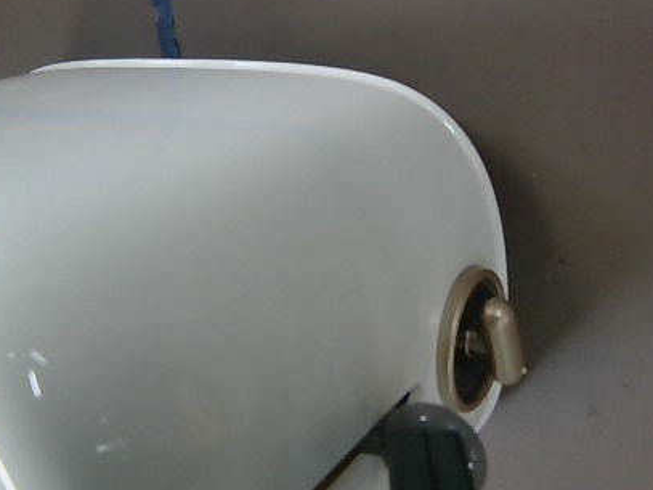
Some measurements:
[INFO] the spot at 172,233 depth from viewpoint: 0.142 metres
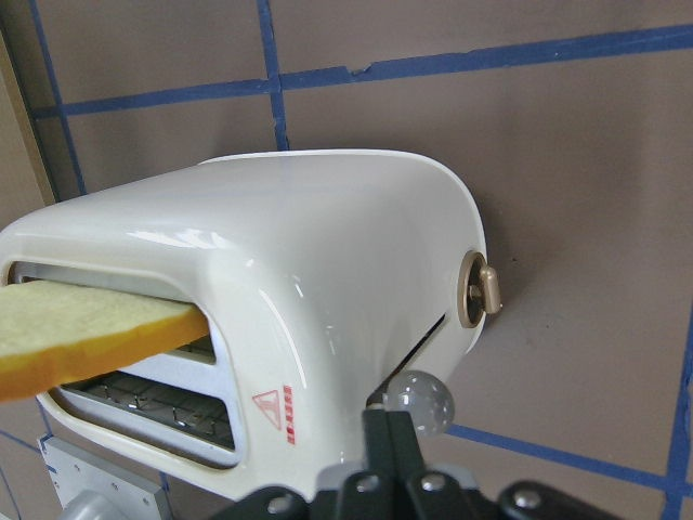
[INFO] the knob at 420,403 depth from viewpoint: 0.169 metres
